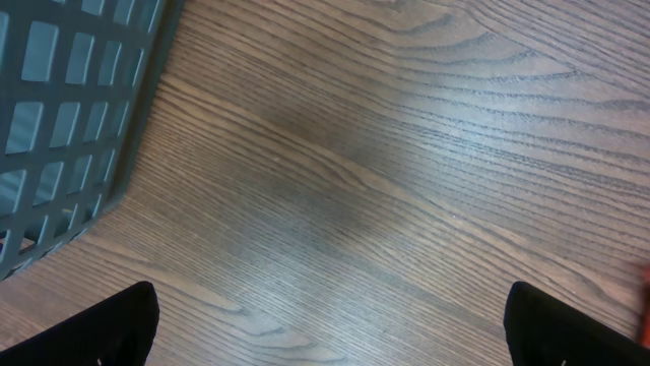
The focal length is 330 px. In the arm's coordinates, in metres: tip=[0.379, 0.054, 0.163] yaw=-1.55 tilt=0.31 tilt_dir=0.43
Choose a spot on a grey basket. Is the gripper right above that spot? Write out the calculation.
Grey basket: at (84, 47)
Spot straight below the gripper: (353, 189)
Offset right in the picture ≈ -0.132 m
Offset up in the picture ≈ 0.088 m
Picture right, in the arm's axes = (cos(yaw), sin(yaw)) = (cos(-1.55), sin(-1.55)) = (0.021, -1.000)
Picture up, in the arm's axes = (-sin(yaw), cos(yaw)) = (1.000, 0.021)
Move = offset right × picture right + offset up × picture up = -0.132 × (0.021, -1.000) + 0.088 × (1.000, 0.021) = (0.085, 0.134) m
Target = tip + move = (0.379, 0.054) + (0.085, 0.134) = (0.464, 0.188) m
Length of the move = √(0.085² + 0.134²) = 0.159 m
Lined up (within 0.02 m)? 0.159 ≥ 0.02, so no
